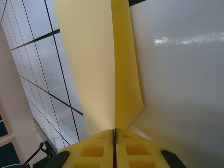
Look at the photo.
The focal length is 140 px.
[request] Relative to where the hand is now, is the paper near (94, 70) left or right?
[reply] Left.
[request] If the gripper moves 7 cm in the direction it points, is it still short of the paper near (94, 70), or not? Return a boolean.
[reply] False
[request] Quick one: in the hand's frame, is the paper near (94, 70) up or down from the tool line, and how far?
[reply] 3.3 cm up.
